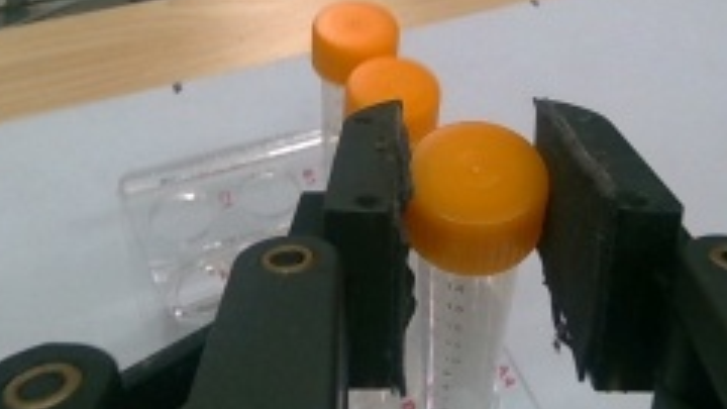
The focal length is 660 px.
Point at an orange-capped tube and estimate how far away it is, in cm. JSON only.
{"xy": [392, 80], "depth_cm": 13.3}
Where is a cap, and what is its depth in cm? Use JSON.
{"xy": [480, 183], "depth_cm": 9.9}
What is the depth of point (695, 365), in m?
0.071
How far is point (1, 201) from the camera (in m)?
0.263
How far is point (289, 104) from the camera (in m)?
0.310
